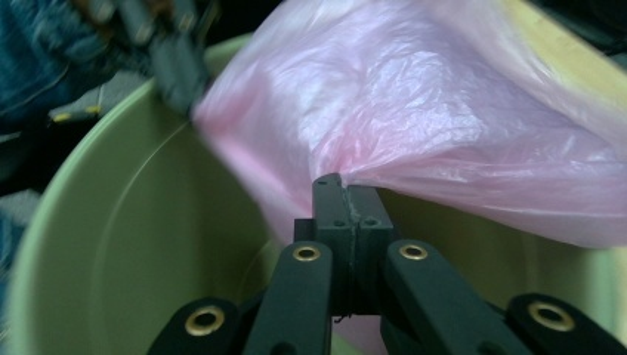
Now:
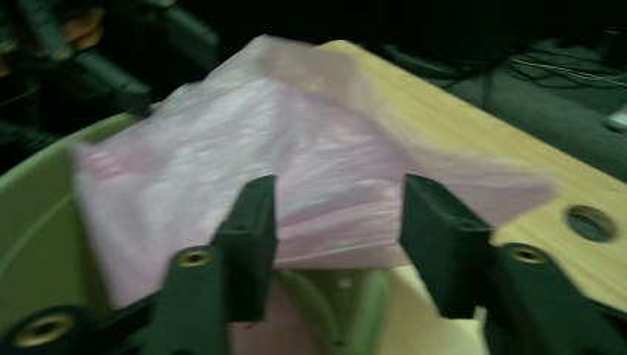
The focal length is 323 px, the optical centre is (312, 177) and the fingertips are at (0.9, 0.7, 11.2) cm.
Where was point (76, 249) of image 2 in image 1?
[189, 171]
